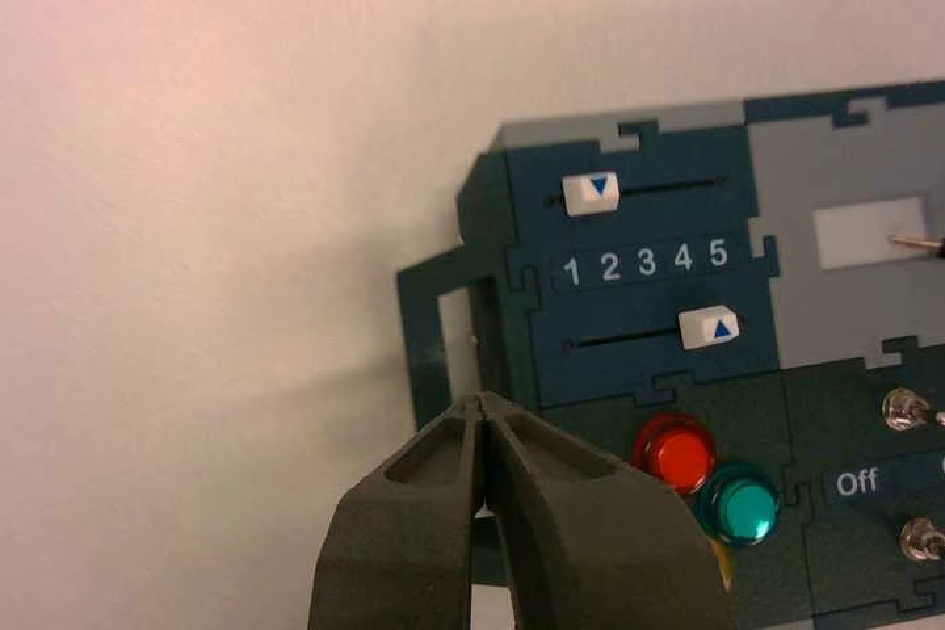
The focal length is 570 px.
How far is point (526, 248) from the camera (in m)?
0.215
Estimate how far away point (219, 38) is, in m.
0.288
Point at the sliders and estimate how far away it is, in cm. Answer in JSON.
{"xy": [709, 328], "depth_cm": 20.6}
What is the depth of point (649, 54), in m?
0.306
